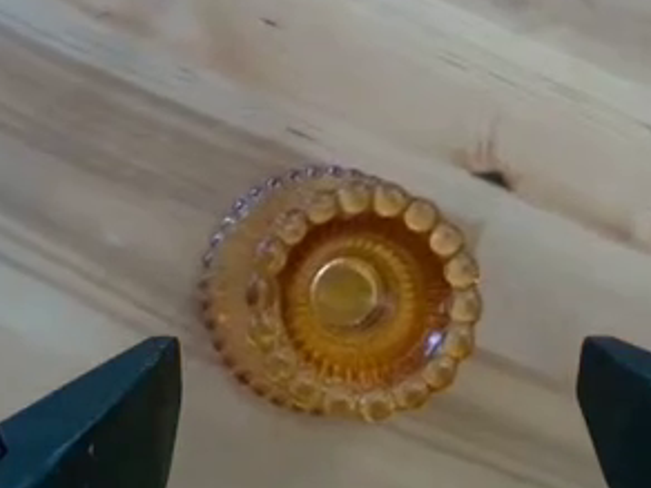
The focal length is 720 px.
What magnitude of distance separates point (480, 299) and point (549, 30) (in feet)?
0.281

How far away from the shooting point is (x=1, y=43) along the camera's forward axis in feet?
0.673

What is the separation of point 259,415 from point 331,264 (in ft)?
0.158

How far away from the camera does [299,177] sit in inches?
8.19

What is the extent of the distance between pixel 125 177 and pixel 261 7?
6.4 cm

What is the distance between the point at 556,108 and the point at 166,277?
12.7 centimetres

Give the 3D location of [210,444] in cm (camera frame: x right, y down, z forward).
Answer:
(-3.3, 5.7, 20.5)

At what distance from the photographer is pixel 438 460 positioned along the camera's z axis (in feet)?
0.692

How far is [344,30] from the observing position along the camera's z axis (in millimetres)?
215

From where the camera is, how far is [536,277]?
21.6 cm

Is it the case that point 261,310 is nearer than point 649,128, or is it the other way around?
point 261,310

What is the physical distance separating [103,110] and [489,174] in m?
0.115

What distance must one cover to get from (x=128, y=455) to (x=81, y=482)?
0.012 meters

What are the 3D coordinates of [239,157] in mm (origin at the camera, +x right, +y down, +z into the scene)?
(-25, -25, 210)

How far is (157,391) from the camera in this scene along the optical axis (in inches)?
3.61

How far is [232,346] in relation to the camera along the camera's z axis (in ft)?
0.662

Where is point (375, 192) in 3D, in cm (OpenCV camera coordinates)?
(1.4, -1.4, 20.4)

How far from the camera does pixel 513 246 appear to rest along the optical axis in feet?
0.709

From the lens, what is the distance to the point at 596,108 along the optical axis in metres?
0.221

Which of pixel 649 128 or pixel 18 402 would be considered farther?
pixel 649 128
